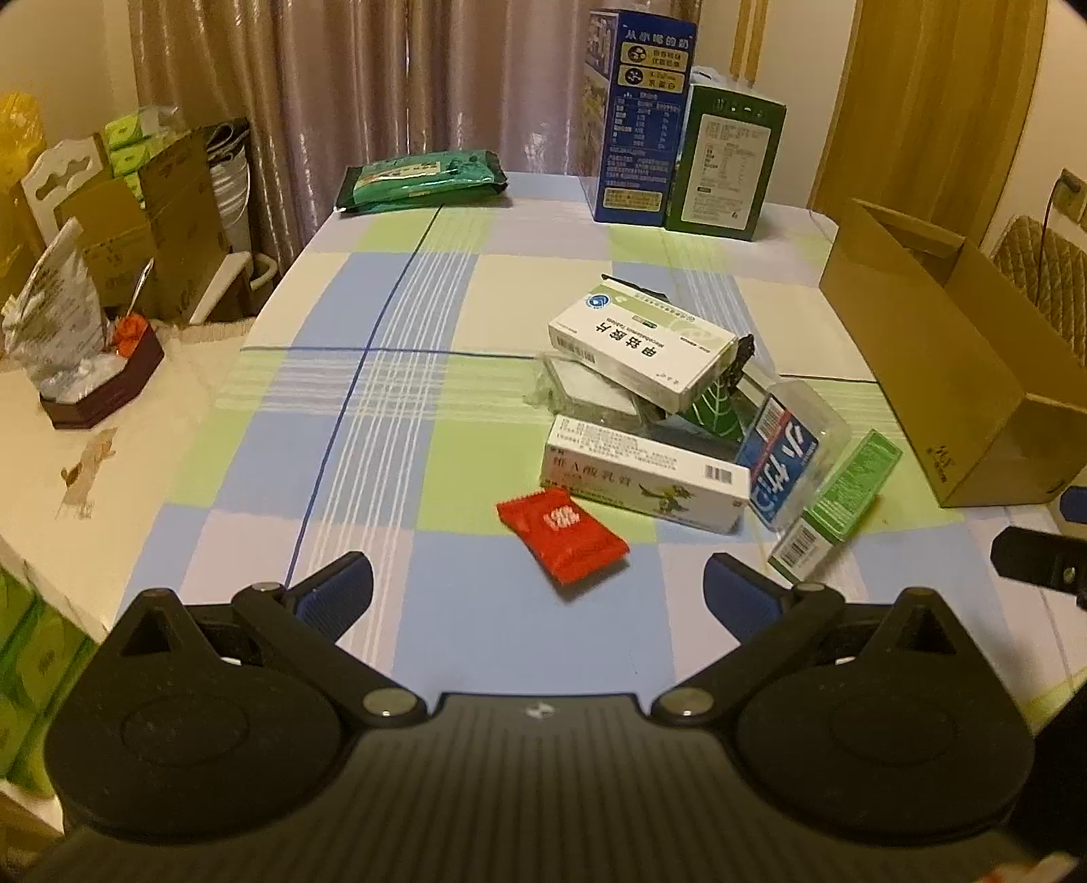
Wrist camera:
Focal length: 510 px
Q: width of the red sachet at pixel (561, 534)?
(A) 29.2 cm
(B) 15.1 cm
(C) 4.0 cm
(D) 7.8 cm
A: (C) 4.0 cm
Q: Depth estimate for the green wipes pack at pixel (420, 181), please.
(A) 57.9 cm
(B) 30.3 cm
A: (A) 57.9 cm
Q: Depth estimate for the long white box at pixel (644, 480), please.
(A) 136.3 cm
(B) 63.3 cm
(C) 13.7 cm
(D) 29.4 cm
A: (D) 29.4 cm
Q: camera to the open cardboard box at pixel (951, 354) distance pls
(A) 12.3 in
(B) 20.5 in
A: (A) 12.3 in
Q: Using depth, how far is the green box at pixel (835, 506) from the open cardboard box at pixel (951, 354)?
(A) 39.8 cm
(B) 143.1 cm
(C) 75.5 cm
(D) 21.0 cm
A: (D) 21.0 cm
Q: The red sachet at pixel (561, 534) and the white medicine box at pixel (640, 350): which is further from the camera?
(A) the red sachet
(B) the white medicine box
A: (B) the white medicine box
